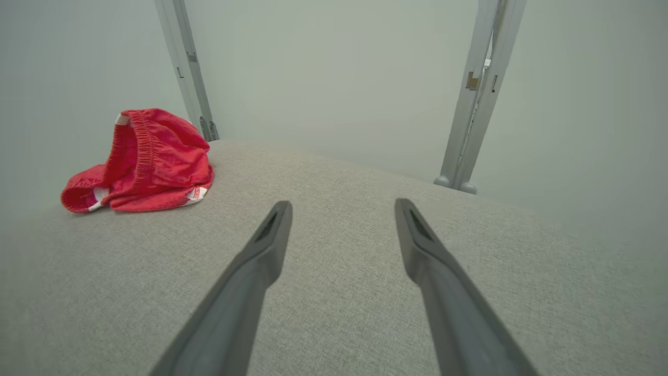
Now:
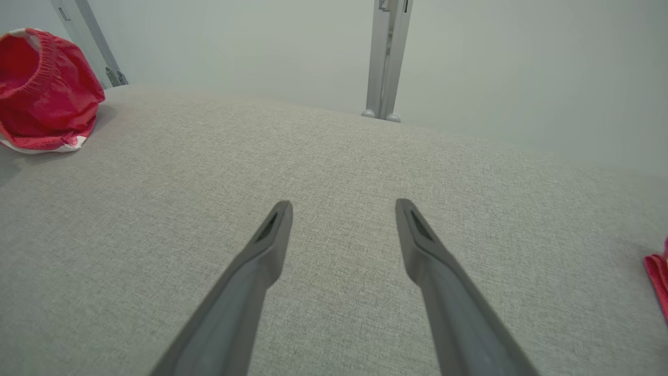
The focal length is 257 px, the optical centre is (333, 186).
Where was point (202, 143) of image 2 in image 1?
[313, 208]
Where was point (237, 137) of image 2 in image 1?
[344, 205]
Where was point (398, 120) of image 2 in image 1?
[474, 189]
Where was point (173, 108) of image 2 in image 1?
[278, 168]
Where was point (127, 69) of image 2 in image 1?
[218, 119]
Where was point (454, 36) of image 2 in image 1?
[544, 115]
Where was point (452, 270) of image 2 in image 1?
on the gripper
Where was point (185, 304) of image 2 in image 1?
out of view
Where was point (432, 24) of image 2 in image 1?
[521, 102]
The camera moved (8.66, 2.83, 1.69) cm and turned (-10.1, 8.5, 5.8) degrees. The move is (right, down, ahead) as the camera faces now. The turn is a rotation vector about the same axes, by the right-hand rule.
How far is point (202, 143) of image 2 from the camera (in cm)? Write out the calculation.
In image 1: (313, 208)
Lens distortion: small
With the camera's turn undone = (313, 208) rotated by (10.1, -8.5, -5.8) degrees = (274, 166)
Parallax in x = 274 - 202 = 72 px
Pixels from centre = 274 - 333 = -59 px
Depth = (focal length * move right - pixels from centre * move ahead) / parallax = (257 * 8.66 - (-59) * 1.69) / 72 = (2225.62 - (-99.71)) / 72 = 2325.33 / 72 = 32.3 cm
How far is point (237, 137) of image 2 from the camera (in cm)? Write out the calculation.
In image 1: (344, 205)
Lens distortion: small
With the camera's turn undone = (344, 205) rotated by (10.1, -8.5, -5.8) degrees = (305, 160)
Parallax in x = 305 - 237 = 68 px
Pixels from centre = 305 - 333 = -28 px
Depth = (focal length * move right - pixels from centre * move ahead) / parallax = (257 * 8.66 - (-28) * 1.69) / 68 = (2225.62 - (-47.32)) / 68 = 2272.94 / 68 = 33.4 cm
